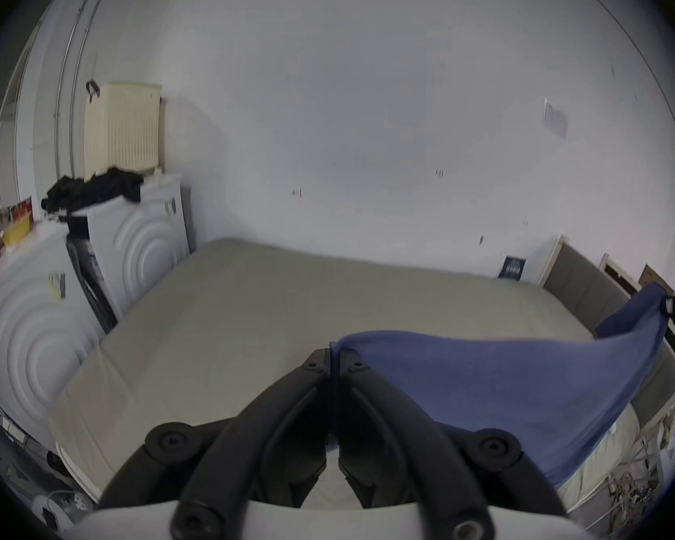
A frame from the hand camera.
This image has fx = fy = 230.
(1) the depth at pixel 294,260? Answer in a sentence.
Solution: The camera is separated from pixel 294,260 by 98.4 cm.
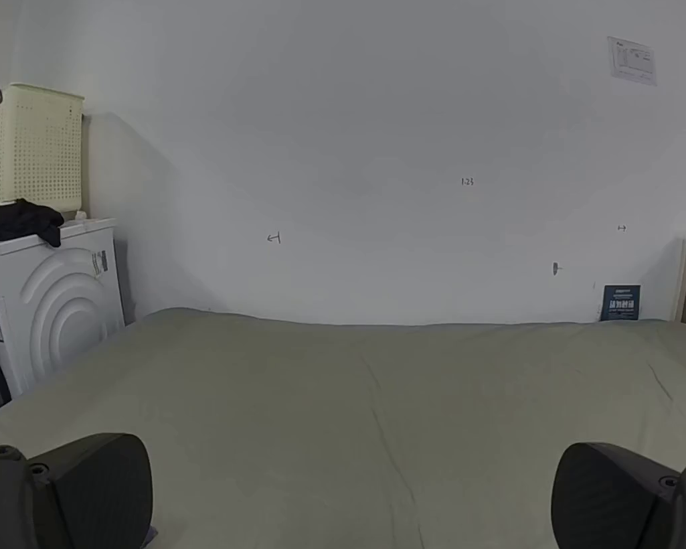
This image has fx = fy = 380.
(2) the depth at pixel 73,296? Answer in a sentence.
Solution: The camera is separated from pixel 73,296 by 100.2 cm.
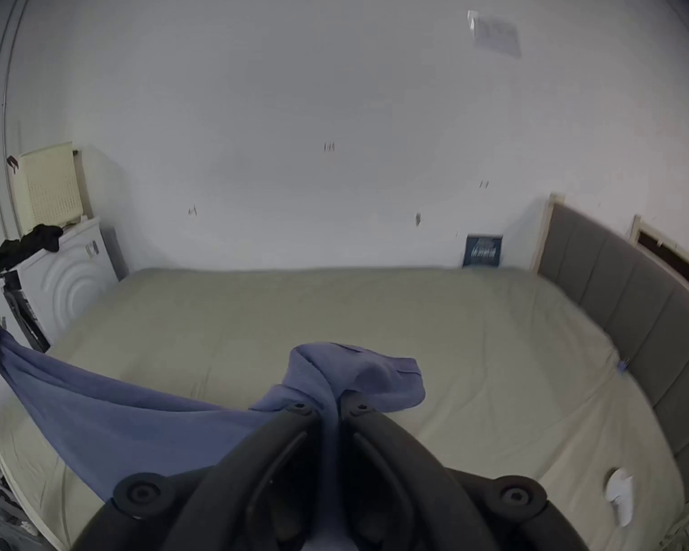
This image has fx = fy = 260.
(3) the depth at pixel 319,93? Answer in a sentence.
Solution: The camera is separated from pixel 319,93 by 78.0 cm.
